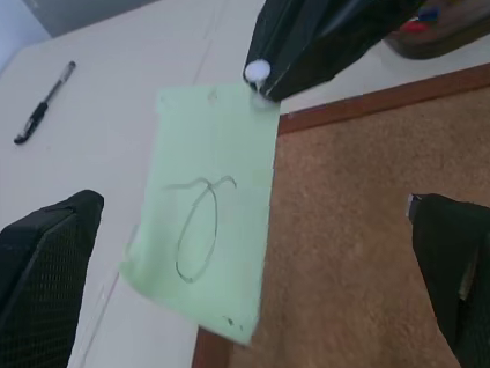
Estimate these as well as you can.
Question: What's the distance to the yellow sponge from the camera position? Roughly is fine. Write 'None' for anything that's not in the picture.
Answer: None

